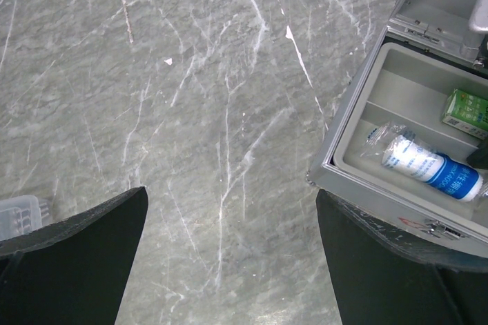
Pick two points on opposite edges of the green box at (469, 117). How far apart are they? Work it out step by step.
Real size ~ 3.6 cm
Edge pixels: (464, 131), (477, 97)
Size in the image = sqrt((477 - 464)**2 + (131 - 97)**2) = 36 px
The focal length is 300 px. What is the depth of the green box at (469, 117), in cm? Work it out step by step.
Distance from the camera = focal length * real size / size in the image = 300 * 3.6 / 36 = 30.0 cm
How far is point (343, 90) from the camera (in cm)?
40.6
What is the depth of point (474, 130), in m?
0.29
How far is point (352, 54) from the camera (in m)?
0.41
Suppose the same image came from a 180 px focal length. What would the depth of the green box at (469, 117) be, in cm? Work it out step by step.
Distance from the camera = focal length * real size / size in the image = 180 * 3.6 / 36 = 18.0 cm
